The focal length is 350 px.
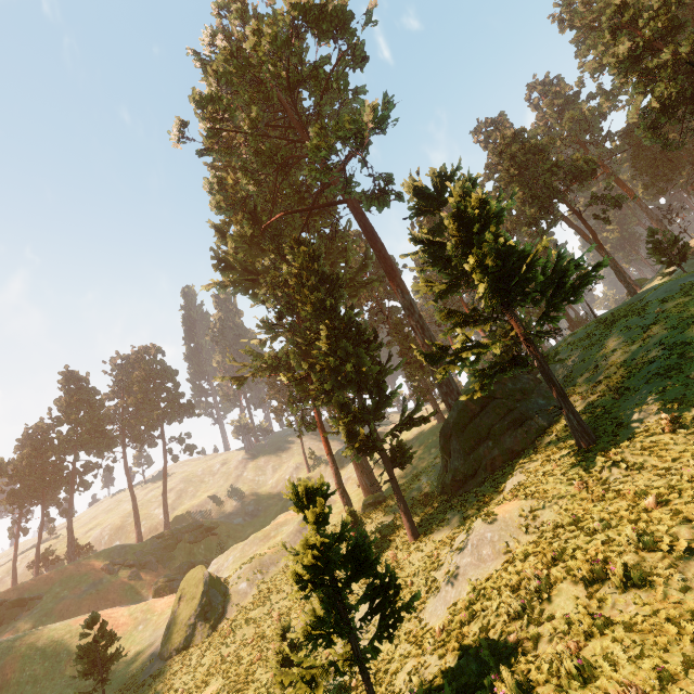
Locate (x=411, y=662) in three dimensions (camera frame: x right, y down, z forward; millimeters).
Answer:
(2131, 10404, 11461)

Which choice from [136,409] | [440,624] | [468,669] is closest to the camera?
[468,669]

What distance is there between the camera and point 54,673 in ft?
96.7

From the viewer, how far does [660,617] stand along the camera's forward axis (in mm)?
6438

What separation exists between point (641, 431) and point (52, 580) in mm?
63054

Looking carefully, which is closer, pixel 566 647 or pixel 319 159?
pixel 566 647

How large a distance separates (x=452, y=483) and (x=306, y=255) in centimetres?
2043

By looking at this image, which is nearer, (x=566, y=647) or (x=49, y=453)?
(x=566, y=647)

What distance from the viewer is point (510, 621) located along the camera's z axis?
8570 mm

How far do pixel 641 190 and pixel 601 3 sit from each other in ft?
110

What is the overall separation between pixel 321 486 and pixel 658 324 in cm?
2326

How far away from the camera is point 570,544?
9820 millimetres

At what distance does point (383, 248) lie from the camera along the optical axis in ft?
100.0

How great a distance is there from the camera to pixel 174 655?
2547 cm

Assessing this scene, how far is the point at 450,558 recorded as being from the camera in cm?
1599

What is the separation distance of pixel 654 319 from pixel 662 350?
538cm

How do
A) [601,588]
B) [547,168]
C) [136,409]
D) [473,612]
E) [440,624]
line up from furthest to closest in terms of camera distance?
[136,409]
[547,168]
[440,624]
[473,612]
[601,588]

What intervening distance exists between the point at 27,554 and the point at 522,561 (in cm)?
8977

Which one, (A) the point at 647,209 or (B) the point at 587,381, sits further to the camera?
(A) the point at 647,209

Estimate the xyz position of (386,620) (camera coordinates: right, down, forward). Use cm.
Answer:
(92, 634, 803)

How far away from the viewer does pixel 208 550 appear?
52.1 m

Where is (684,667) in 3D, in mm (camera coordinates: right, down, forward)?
(5236, 4967, 5379)

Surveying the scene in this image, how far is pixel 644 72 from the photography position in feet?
86.0
